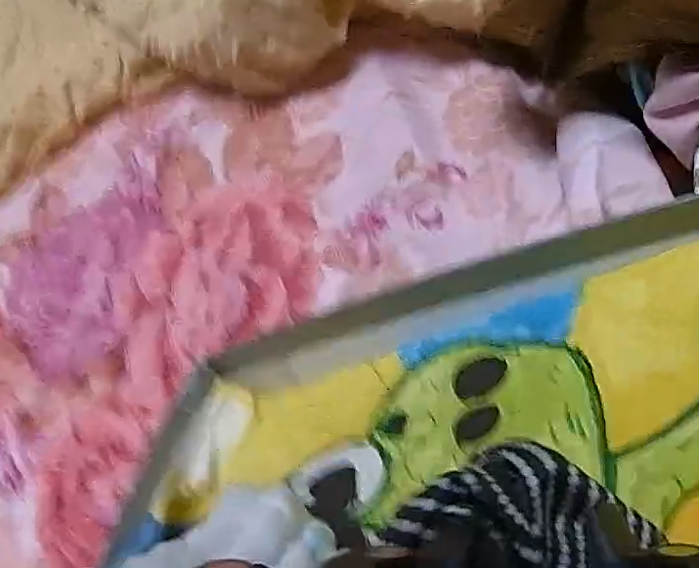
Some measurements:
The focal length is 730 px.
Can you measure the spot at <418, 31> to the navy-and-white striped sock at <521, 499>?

Around 37 cm.

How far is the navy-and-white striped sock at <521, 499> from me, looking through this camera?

Estimated at 13 cm.

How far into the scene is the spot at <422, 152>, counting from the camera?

Its depth is about 41 cm.

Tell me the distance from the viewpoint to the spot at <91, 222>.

Estimated at 48 cm.

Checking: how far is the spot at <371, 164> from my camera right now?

Maybe 43 cm.

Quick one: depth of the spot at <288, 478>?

Estimated at 31 cm.

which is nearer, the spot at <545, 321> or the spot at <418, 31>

Closer: the spot at <545, 321>

